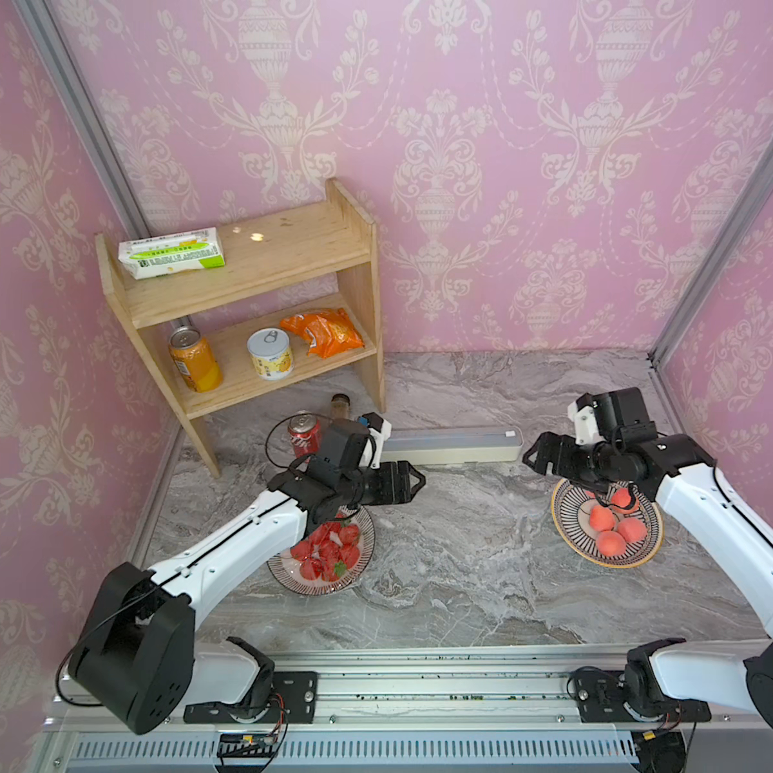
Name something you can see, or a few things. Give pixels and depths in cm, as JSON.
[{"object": "orange snack bag", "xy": [331, 333], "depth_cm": 91.0}, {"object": "white yellow tin can", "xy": [268, 349], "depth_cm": 86.8}, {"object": "wooden two-tier shelf", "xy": [294, 297], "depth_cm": 112.8}, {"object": "orange drink can", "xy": [196, 362], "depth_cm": 80.9}]
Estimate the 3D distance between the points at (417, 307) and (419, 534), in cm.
53.1
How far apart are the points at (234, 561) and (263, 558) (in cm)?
5.3
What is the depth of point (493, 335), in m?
1.22
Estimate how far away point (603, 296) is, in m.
1.12
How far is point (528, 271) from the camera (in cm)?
106.9
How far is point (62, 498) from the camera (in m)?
0.78
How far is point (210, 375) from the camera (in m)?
0.85
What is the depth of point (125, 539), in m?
0.96
